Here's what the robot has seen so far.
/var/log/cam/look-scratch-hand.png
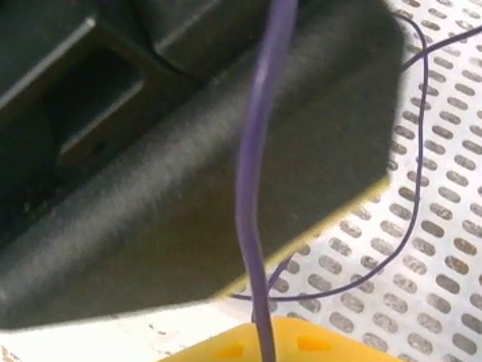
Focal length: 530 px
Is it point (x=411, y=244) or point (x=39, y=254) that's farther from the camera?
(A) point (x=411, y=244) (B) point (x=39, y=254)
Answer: A
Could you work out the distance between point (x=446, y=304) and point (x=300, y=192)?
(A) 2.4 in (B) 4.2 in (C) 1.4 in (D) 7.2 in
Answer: D
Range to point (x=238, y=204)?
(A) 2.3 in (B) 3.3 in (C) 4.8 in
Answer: A
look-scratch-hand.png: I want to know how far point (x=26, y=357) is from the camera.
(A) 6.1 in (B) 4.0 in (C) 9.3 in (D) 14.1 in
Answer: C
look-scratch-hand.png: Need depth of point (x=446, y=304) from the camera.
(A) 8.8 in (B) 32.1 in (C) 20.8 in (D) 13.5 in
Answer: A
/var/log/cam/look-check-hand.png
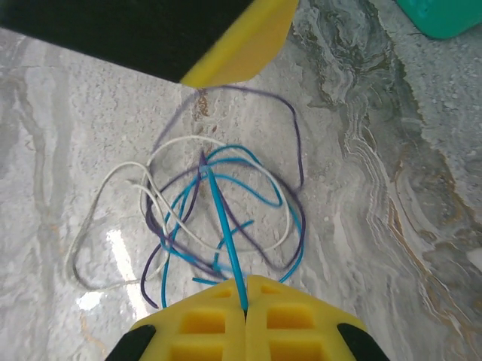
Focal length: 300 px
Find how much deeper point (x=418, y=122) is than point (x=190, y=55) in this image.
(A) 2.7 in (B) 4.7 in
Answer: B
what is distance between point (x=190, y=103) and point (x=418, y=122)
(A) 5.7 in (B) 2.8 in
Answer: A
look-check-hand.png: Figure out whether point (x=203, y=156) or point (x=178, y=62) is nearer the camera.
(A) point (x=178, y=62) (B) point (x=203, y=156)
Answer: A
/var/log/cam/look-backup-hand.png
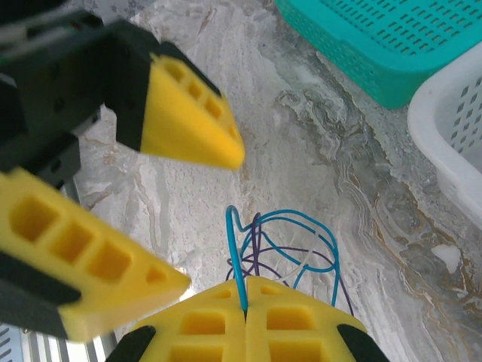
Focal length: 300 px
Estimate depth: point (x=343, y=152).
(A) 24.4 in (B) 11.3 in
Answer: B
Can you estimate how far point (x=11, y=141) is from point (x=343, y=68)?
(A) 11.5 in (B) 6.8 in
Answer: A
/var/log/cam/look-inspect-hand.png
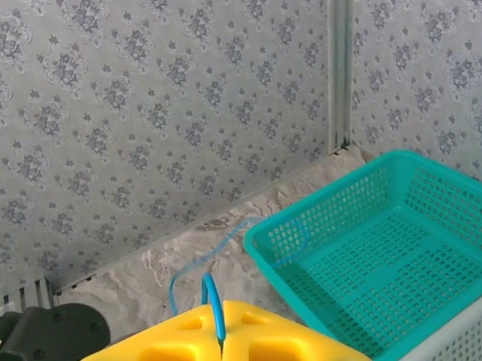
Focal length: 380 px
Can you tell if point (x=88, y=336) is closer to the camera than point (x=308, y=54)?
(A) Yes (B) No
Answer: A
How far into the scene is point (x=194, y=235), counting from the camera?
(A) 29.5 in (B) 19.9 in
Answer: A
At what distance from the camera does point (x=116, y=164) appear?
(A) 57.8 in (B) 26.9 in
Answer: B
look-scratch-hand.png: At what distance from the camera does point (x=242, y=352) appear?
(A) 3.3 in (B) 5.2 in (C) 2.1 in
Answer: A
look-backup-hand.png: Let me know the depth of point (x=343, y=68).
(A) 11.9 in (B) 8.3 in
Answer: A
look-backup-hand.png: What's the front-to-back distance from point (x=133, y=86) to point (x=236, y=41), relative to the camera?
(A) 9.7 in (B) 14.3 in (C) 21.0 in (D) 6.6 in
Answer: A
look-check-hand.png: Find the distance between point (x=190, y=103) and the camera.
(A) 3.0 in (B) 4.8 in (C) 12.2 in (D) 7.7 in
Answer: D
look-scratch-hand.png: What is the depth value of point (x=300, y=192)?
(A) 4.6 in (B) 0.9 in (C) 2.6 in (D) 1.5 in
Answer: C
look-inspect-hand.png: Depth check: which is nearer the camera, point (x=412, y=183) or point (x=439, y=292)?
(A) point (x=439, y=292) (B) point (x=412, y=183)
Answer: A
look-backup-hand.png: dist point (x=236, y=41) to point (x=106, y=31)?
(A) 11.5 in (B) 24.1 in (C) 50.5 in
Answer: A
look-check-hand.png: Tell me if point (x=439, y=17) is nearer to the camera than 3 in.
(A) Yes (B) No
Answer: B
